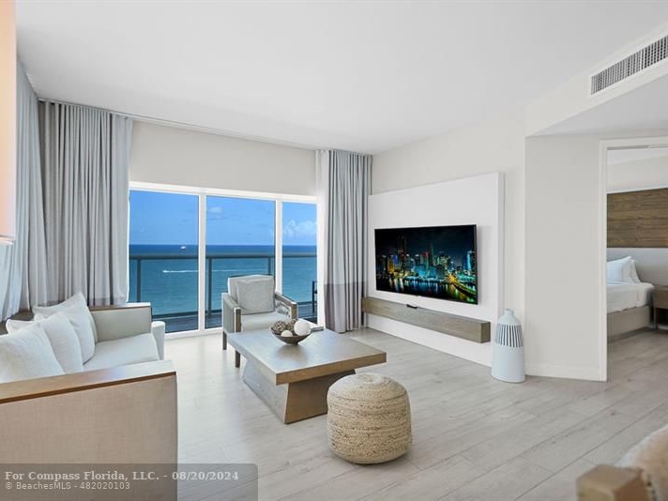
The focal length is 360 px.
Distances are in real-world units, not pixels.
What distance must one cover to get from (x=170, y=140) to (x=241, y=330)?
2.41 meters

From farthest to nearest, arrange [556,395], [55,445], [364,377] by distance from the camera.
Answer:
[556,395] > [364,377] > [55,445]

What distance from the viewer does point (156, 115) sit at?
3884 mm

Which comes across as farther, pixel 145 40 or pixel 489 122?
pixel 489 122

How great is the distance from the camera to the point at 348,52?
2.59 m

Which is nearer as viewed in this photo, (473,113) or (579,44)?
(579,44)

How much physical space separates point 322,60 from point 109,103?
91.1 inches

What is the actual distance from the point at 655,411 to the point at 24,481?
12.8 ft

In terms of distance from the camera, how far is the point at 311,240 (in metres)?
5.67

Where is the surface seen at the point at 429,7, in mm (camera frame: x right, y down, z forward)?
(560, -1431, 2125)

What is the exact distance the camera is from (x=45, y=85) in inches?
122

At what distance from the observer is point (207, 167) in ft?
14.7

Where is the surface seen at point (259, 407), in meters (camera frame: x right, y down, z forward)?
(-0.58, 1.22, 2.78)

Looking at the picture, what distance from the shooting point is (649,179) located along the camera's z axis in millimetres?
5502

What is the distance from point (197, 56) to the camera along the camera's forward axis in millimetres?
2650

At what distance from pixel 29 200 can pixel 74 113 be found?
109 centimetres

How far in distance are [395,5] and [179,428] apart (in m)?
3.03

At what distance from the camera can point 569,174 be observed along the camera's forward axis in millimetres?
3416

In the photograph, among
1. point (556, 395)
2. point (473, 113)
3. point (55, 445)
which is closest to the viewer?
point (55, 445)

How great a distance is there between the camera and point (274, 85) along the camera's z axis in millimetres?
3125

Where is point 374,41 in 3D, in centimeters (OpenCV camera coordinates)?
(28, -144, 247)

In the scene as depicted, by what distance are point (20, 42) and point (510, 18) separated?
3259 millimetres

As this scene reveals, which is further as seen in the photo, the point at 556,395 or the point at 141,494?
the point at 556,395
